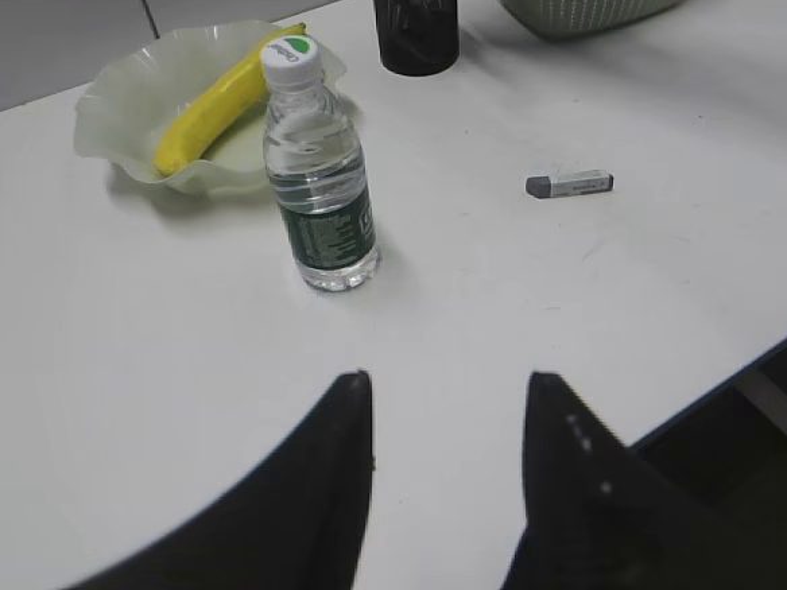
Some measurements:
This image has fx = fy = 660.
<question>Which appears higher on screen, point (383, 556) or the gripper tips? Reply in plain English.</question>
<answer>The gripper tips are higher in the shot.</answer>
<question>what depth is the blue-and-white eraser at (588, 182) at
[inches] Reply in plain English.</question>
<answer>The camera sees the blue-and-white eraser at (588, 182) at a depth of 19.6 inches.</answer>
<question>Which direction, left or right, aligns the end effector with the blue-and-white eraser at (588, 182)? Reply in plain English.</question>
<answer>In this image, the blue-and-white eraser at (588, 182) sits on the gripper's right.</answer>
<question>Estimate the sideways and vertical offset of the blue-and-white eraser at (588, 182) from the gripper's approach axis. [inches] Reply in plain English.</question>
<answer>The sideways and vertical offset from the gripper's axis to the blue-and-white eraser at (588, 182) is 4.4 inches right and 2.4 inches down.</answer>
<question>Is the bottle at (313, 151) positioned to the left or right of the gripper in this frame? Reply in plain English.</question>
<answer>To line up with the bottle at (313, 151), the gripper must shift left.</answer>
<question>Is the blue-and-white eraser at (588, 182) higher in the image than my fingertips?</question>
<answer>Yes.</answer>
